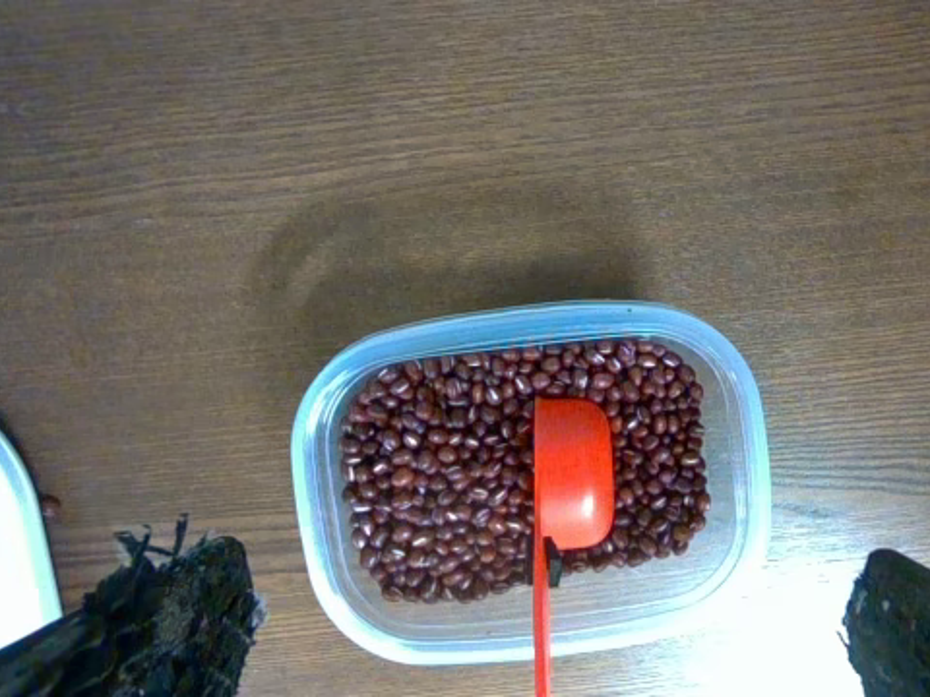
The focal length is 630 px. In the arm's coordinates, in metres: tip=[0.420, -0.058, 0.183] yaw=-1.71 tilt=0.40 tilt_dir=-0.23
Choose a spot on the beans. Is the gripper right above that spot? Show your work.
Beans: pixel (431, 484)
Where the gripper would land: (547, 436)
Gap right in the picture ≈ -0.041 m
Gap up in the picture ≈ -0.019 m
Picture right, in the arm's axes = (cos(yaw), sin(yaw)) = (cos(-1.71), sin(-1.71)) = (-0.139, -0.990)
Picture up, in the arm's axes = (-sin(yaw), cos(yaw)) = (0.990, -0.139)
Move = gap right · picture right + gap up · picture up = -0.041 · (-0.139, -0.990) + (-0.019) · (0.990, -0.139) = (-0.013, 0.043) m
Target = tip + move = (0.420, -0.058) + (-0.013, 0.043) = (0.407, -0.015) m
Length of the move = √((-0.013)² + 0.043²) = 0.045 m
Lined up (within 0.02 m)? 0.045 ≥ 0.02, so no
